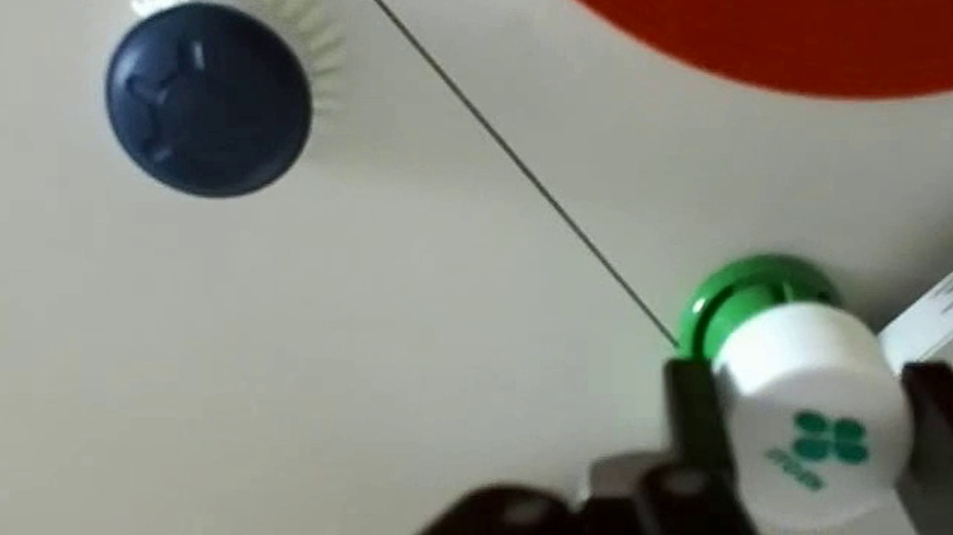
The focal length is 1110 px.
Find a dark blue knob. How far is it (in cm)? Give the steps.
Pixel: (207, 88)
Edges: (141, 167), (275, 34)
Span in the image = sqrt((275 - 141)^2 + (167 - 34)^2) = 189 px
Physical span ≈ 5.6 cm
Depth = focal length * physical span / span in the image = 1110 * 5.6 / 189 = 32.9 cm
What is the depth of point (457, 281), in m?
0.438
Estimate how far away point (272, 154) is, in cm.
33.2
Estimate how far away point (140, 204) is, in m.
0.407
